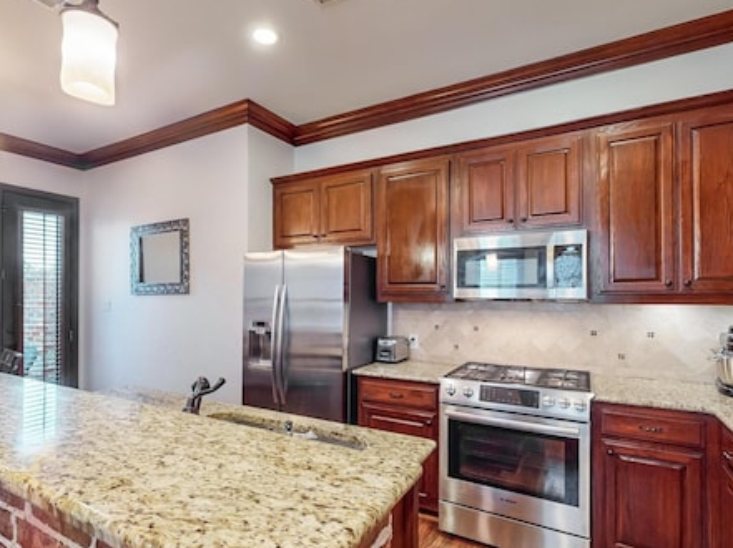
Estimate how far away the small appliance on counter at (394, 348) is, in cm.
322.5
